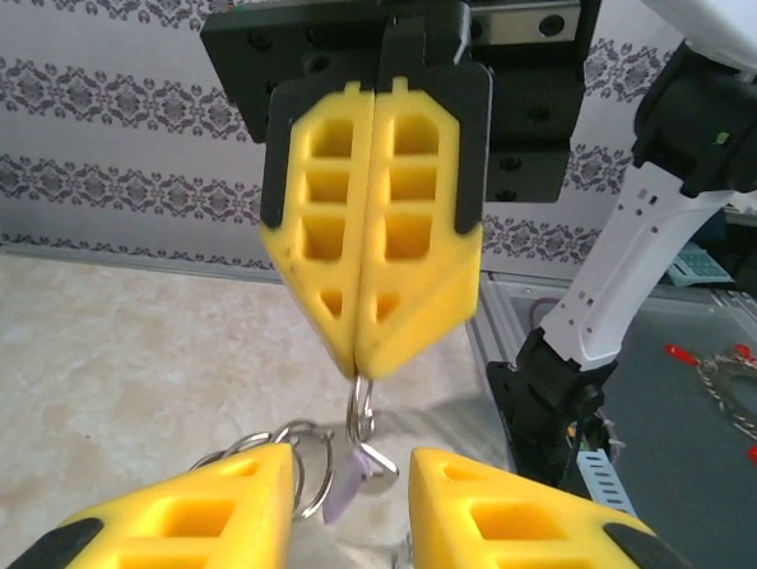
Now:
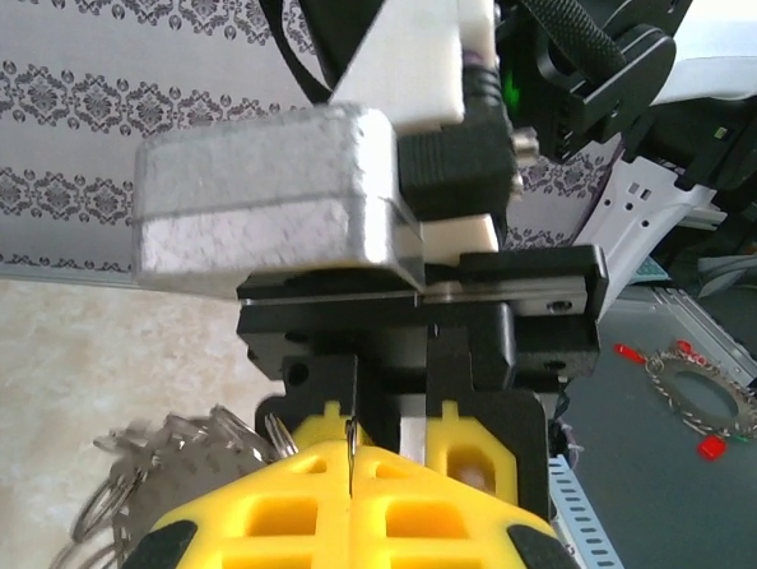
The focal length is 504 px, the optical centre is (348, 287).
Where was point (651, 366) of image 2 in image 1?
[704, 368]
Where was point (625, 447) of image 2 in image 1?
[668, 446]
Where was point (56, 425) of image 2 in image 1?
[135, 393]
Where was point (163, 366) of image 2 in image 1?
[226, 347]
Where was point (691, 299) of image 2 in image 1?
[756, 302]
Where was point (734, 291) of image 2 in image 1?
out of view
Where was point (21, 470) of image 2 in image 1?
[106, 429]
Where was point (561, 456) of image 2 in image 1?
[601, 449]
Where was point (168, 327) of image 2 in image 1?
[231, 311]
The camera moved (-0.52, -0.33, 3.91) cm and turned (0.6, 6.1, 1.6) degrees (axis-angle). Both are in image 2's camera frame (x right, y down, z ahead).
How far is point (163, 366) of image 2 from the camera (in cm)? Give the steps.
In image 1: (226, 347)
Lens distortion: small
Without the rotation = (226, 347) rotated by (-0.6, -6.1, -1.6) degrees = (169, 359)
Parallax in y = 359 - 366 = -7 px, too small to triangulate
Depth by eye ≈ 56.5 cm
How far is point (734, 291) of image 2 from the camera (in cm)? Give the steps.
In image 1: out of view, so can't triangulate
Depth by eye ≈ 107.8 cm
